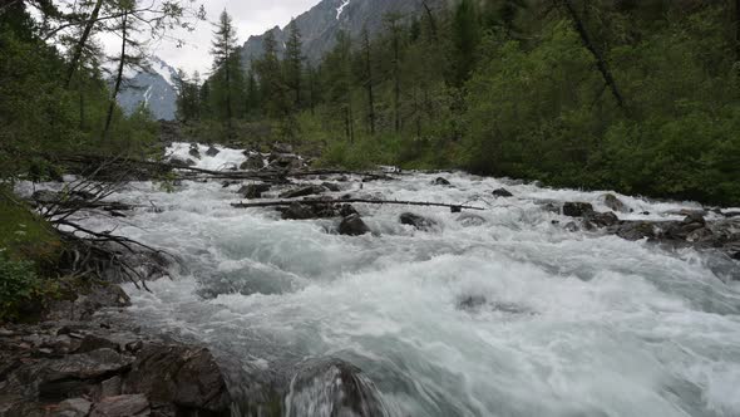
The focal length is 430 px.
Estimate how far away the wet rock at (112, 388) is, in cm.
367.7
